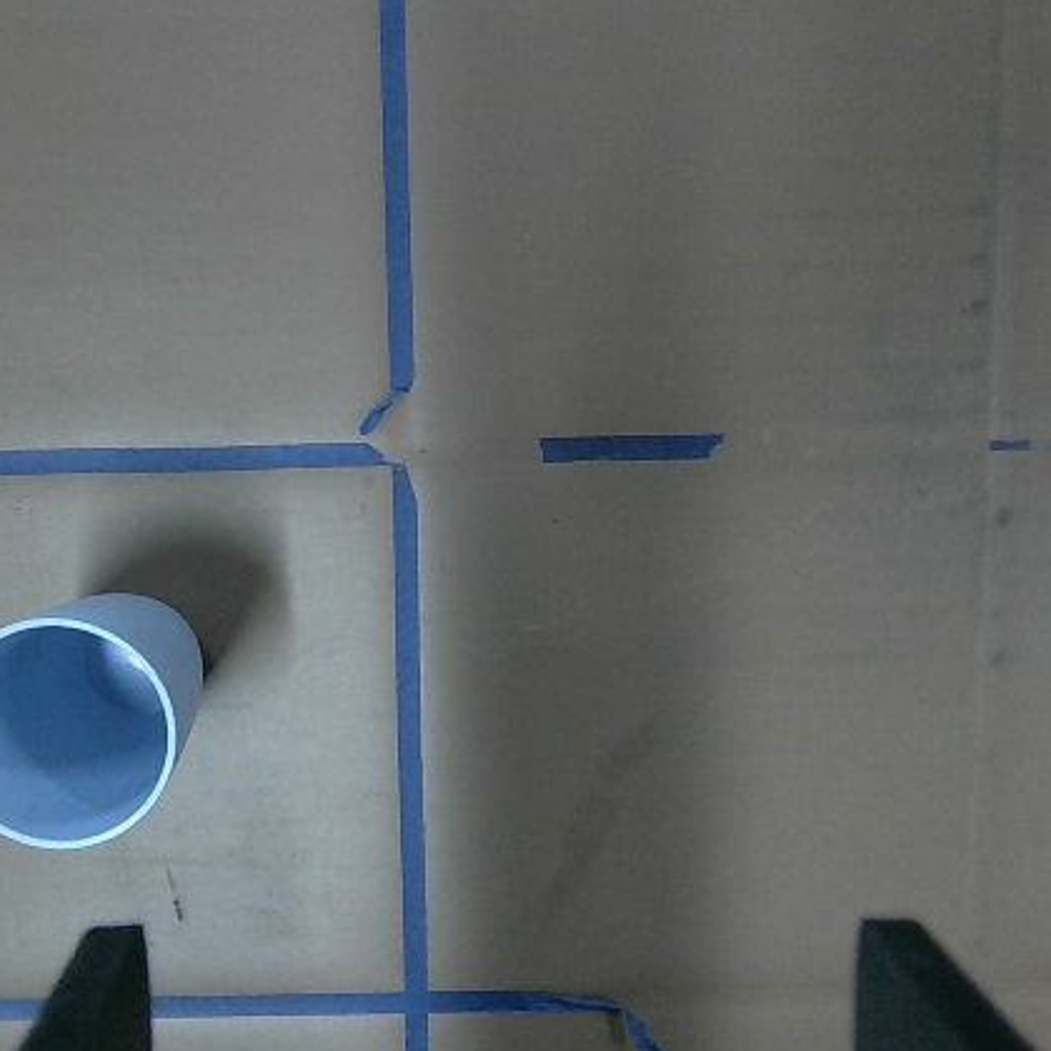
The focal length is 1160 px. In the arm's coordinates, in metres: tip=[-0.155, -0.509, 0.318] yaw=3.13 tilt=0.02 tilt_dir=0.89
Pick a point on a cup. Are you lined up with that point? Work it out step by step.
Cup: at (71, 706)
Going straight down, the gripper lands at: (462, 559)
Error right in the image ~ -0.159 m
Error up in the image ~ -0.057 m
Image right, in the arm's axes = (cos(yaw), sin(yaw)) = (cos(3.13), sin(3.13)) = (-1.000, 0.012)
Image up, in the arm's axes = (-sin(yaw), cos(yaw)) = (-0.012, -1.000)
Move = error right * image right + error up * image up = -0.159 * (-1.000, 0.012) + (-0.057) * (-0.012, -1.000) = (0.160, 0.055) m
Target = tip + move = (-0.155, -0.509) + (0.160, 0.055) = (0.005, -0.454) m
Distance to move = sqrt(0.160**2 + 0.055**2) = 0.169 m
Lined up (within 0.02 m)? 0.169 >= 0.02, so no
